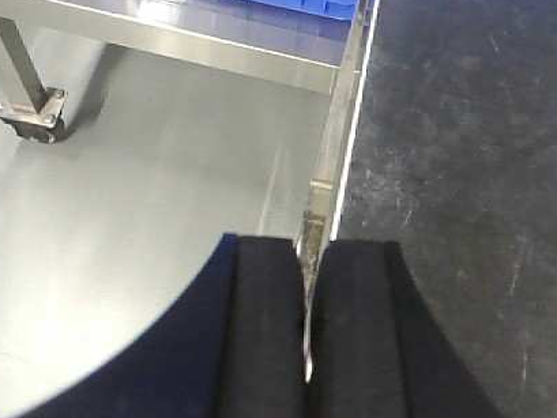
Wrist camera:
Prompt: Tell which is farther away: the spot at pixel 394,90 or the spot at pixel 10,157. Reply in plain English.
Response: That's the spot at pixel 10,157.

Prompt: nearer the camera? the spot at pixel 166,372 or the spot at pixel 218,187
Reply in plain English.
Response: Looks like the spot at pixel 166,372.

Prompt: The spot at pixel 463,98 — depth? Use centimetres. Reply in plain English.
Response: The spot at pixel 463,98 sits about 26 cm away.

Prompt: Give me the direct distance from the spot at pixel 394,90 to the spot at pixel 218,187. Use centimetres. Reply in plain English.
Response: Roughly 90 cm in a straight line.

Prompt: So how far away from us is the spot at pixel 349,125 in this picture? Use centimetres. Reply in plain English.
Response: Close to 28 cm.

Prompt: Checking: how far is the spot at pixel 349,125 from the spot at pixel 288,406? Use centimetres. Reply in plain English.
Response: Around 20 cm.

